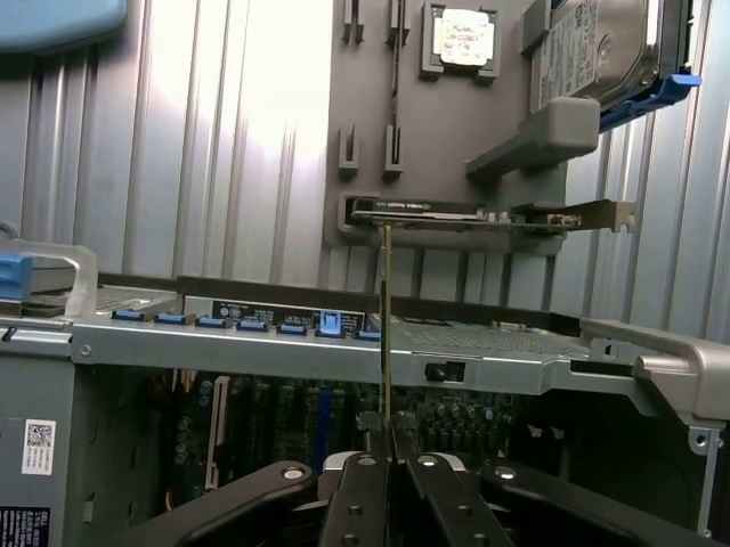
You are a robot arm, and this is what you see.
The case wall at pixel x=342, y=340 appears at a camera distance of 23 centimeters.
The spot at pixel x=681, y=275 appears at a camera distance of 41 centimeters.
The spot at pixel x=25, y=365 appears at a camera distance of 20 centimeters.
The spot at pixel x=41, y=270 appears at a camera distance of 29 centimeters.
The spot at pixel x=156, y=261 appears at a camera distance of 36 centimeters.
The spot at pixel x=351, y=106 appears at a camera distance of 36 centimeters.
